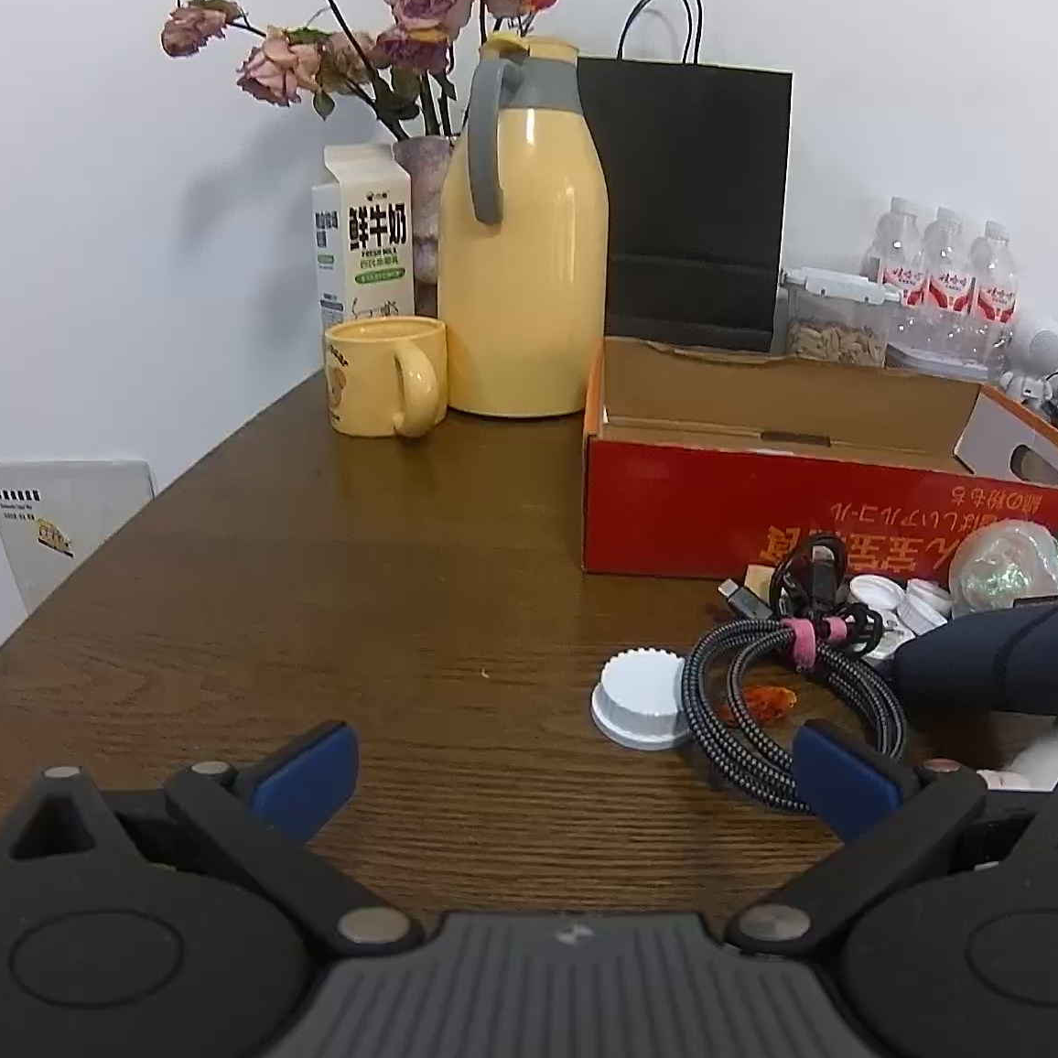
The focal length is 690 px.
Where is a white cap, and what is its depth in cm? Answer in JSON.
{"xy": [639, 691], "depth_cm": 24.2}
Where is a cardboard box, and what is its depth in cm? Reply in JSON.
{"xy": [716, 456], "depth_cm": 30.0}
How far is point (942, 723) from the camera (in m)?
0.247
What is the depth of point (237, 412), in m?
0.819
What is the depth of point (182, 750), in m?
0.221
